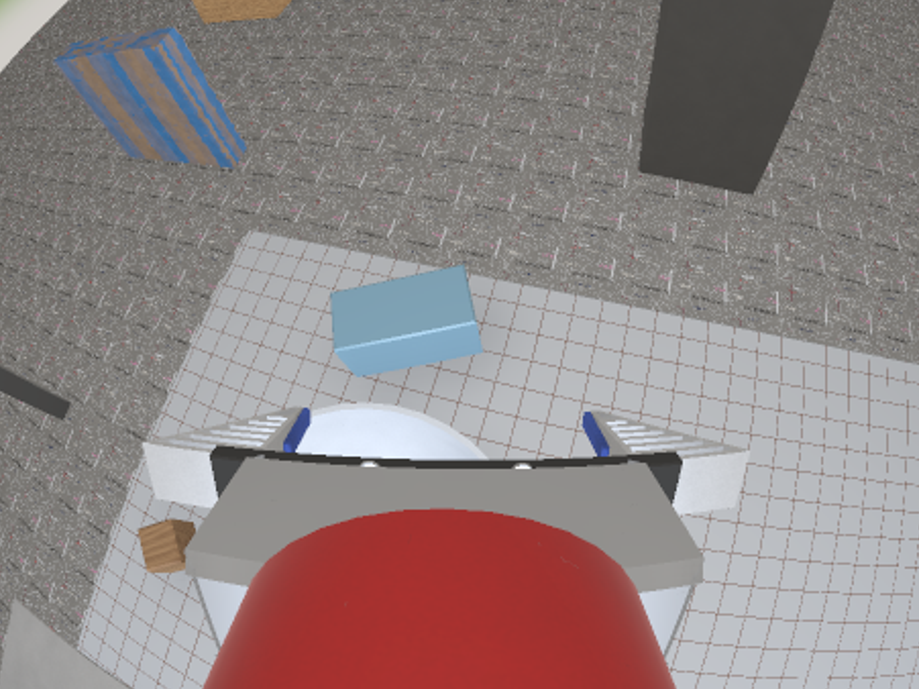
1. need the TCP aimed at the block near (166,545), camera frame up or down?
down
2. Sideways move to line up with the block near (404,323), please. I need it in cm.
left 2.3 cm
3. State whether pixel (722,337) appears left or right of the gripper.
right
